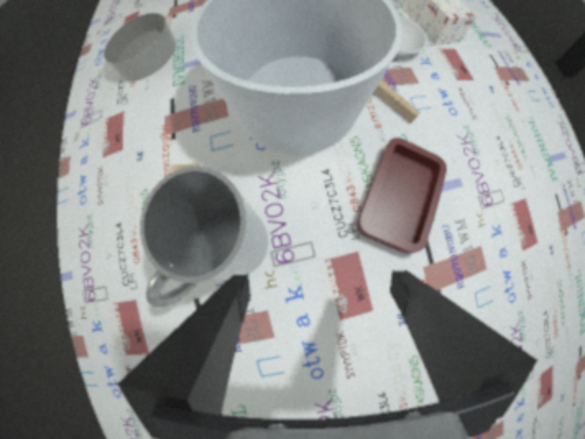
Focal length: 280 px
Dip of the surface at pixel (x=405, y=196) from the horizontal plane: 0 degrees
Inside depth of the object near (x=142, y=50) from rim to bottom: 32 millimeters
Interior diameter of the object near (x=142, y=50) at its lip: 90 millimeters
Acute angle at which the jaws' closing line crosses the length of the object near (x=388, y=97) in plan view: 46 degrees
